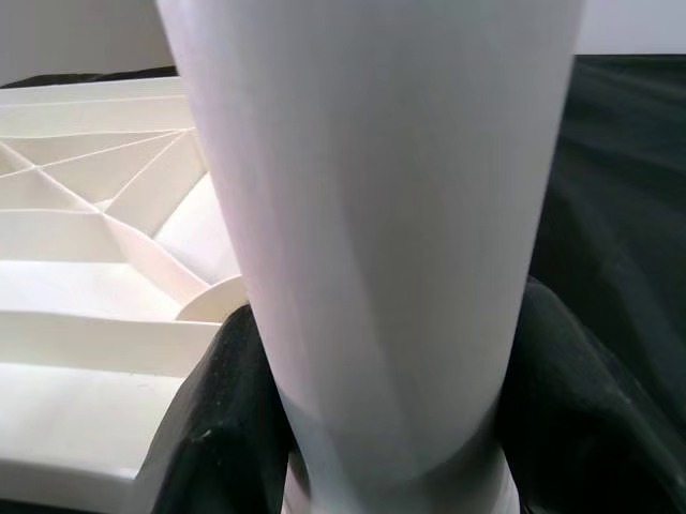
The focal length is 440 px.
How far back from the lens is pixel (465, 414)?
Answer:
Seen from the camera, pixel (465, 414) lies at a depth of 0.059 m.
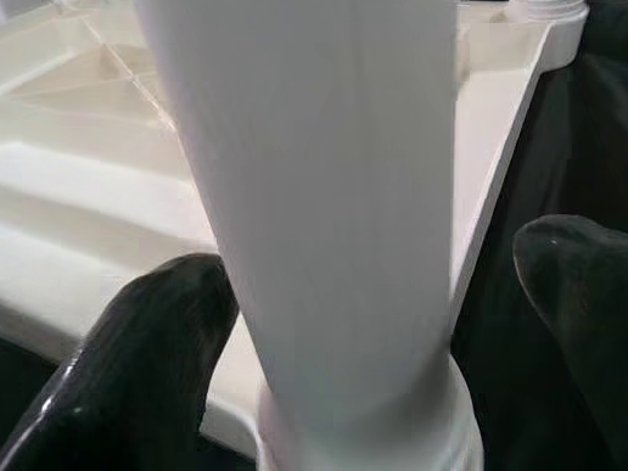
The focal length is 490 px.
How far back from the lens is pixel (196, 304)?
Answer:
Seen from the camera, pixel (196, 304) lies at a depth of 0.077 m.
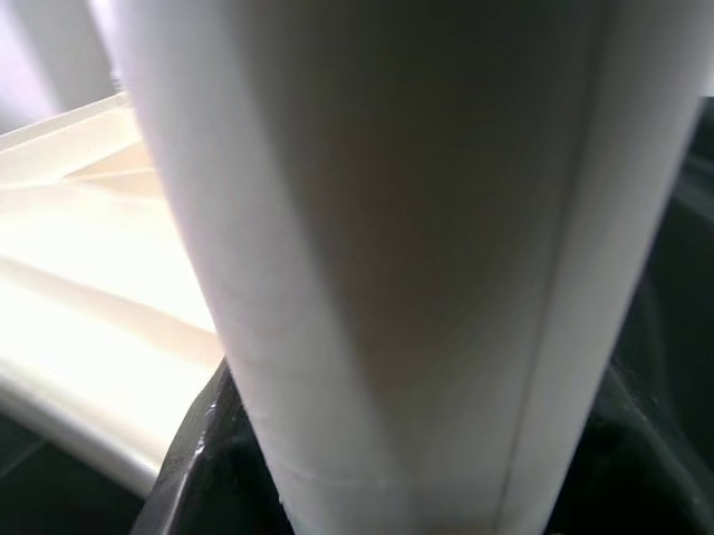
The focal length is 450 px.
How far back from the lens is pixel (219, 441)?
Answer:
Seen from the camera, pixel (219, 441) lies at a depth of 0.059 m.
